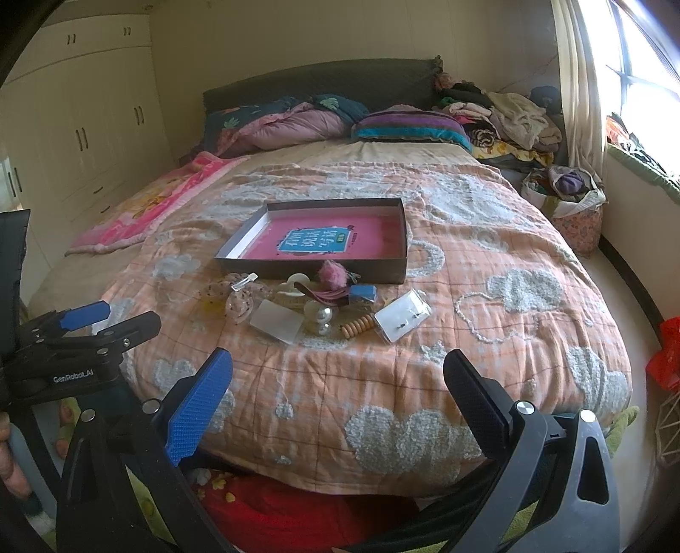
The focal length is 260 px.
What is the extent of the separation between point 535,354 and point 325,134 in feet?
4.857

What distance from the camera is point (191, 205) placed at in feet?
2.563

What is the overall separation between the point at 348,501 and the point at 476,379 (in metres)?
0.277

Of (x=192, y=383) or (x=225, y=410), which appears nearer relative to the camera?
(x=192, y=383)

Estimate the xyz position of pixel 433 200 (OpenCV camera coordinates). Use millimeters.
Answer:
(228, -188, 576)

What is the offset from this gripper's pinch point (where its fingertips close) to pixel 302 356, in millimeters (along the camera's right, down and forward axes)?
(-42, 52, 160)

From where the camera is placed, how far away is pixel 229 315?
0.308 metres

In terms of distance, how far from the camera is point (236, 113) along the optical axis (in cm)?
128.0

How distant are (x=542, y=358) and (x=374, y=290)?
23.5 centimetres

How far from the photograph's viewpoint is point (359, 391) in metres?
0.257

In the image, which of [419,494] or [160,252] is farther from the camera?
[160,252]

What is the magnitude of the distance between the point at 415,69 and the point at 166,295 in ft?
7.477

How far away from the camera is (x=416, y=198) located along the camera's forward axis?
23.04 inches

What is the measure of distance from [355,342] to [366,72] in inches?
87.19

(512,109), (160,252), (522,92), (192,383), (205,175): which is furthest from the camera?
(522,92)

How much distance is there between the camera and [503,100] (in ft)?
4.210

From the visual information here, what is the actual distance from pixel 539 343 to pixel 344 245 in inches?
13.56

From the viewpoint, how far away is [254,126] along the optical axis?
125.3cm

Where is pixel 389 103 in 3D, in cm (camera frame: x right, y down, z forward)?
(41.2, -142.3, 173.6)

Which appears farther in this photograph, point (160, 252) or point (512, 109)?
point (512, 109)

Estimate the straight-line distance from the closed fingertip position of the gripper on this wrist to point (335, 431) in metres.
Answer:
0.162

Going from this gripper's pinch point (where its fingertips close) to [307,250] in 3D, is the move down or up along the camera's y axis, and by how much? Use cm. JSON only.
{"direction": "up", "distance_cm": 8.6}

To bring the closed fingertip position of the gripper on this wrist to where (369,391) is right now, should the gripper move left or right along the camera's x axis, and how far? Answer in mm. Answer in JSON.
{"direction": "right", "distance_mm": 32}

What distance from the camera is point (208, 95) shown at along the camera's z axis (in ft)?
6.064

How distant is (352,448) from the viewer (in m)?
0.230

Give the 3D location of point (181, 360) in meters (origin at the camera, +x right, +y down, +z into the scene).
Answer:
(-0.216, 0.112, 0.301)

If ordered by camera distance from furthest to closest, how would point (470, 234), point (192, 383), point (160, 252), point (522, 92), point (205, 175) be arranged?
point (522, 92)
point (205, 175)
point (160, 252)
point (470, 234)
point (192, 383)
